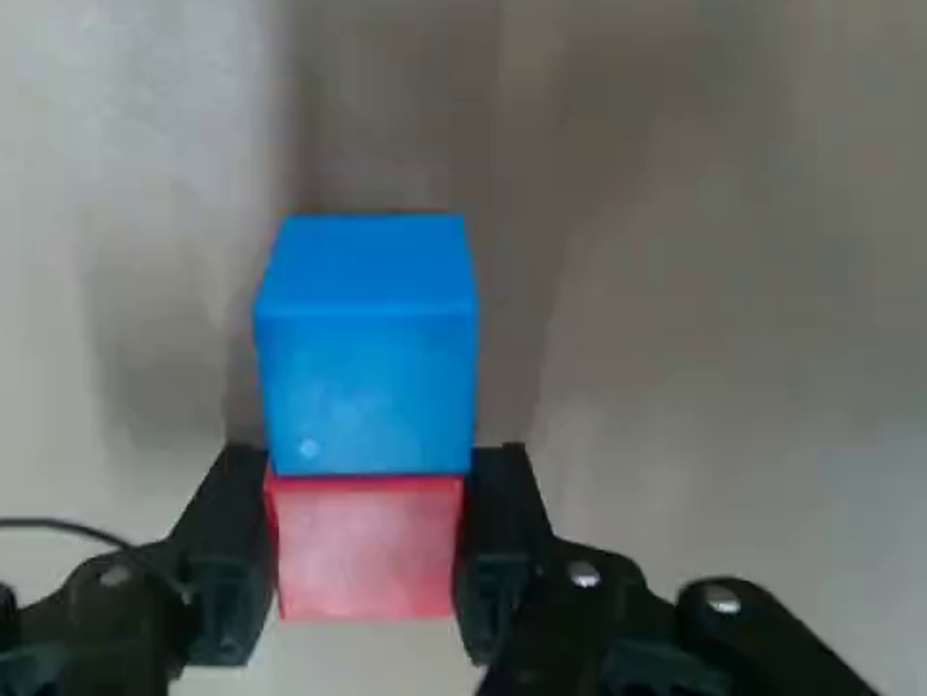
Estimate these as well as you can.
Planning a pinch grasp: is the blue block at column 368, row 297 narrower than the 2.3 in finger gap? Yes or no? yes
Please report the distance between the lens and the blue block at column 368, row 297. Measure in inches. 4.5
